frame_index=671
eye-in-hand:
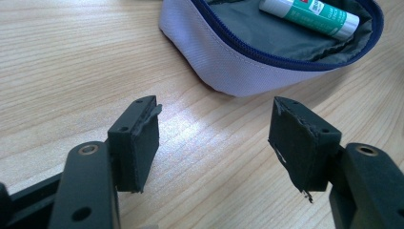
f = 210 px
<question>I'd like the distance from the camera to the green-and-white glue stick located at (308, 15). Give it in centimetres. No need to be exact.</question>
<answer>Roughly 20 centimetres from the viewpoint.</answer>
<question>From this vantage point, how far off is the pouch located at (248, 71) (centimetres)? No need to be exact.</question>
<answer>13 centimetres, roughly.</answer>
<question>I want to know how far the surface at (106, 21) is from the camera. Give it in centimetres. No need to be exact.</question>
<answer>It's 15 centimetres away.</answer>
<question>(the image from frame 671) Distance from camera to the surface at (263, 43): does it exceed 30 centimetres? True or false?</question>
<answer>False</answer>
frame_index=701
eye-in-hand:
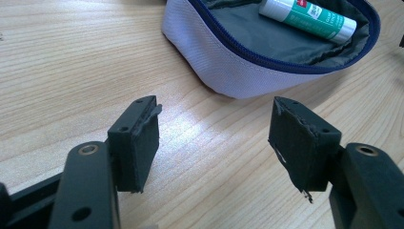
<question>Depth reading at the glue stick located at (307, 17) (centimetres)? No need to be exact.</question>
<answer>20 centimetres or so.</answer>
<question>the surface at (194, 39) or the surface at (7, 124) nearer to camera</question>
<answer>The surface at (7, 124) is in front.</answer>
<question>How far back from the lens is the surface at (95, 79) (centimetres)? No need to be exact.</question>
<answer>Approximately 13 centimetres.</answer>
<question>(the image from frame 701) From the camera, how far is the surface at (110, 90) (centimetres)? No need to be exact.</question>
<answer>I'd say 13 centimetres.</answer>
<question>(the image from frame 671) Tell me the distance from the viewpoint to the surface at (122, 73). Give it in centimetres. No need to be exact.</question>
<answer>14 centimetres from the camera.</answer>
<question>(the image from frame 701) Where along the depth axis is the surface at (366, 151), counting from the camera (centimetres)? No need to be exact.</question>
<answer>Roughly 7 centimetres.</answer>
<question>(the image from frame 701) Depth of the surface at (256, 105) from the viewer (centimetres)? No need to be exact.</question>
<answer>Close to 16 centimetres.</answer>
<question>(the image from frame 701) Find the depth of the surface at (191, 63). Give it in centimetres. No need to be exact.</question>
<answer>15 centimetres, roughly.</answer>
